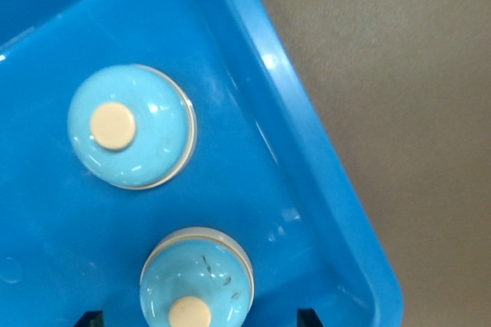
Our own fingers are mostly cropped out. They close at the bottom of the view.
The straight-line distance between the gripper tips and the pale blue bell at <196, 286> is 0.018 meters.
